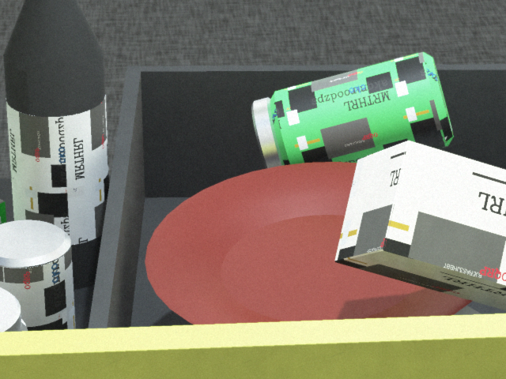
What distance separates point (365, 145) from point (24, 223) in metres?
0.280

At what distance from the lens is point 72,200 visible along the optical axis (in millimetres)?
1558

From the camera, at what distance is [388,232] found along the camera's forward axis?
1.257 metres

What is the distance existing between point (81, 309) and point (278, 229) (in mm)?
182

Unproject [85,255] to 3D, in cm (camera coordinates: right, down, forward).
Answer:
(-13.1, 5.2, 158.4)

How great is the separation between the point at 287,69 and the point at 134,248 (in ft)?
0.691

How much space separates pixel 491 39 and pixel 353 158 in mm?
2767

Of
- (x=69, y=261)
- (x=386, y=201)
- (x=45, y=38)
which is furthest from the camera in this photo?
(x=45, y=38)

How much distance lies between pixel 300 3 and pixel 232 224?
9.901 ft

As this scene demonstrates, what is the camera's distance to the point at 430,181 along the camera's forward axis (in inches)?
49.96

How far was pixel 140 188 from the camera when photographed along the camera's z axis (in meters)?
1.664

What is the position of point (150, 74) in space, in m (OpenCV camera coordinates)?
(-0.085, -0.095, 1.678)

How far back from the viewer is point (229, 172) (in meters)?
1.719

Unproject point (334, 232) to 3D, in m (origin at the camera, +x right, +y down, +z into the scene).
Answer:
(0.059, 0.031, 1.478)

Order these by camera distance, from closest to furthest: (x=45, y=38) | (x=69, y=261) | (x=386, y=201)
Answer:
(x=386, y=201), (x=69, y=261), (x=45, y=38)

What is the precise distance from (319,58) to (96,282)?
2866 mm

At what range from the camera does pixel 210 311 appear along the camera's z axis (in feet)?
4.531

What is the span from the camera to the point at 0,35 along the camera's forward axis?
14.150 feet

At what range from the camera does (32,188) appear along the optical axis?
1556 mm

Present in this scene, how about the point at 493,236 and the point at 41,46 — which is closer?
the point at 493,236

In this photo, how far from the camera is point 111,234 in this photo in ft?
4.651

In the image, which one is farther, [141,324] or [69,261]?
[141,324]

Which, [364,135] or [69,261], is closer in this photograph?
[69,261]
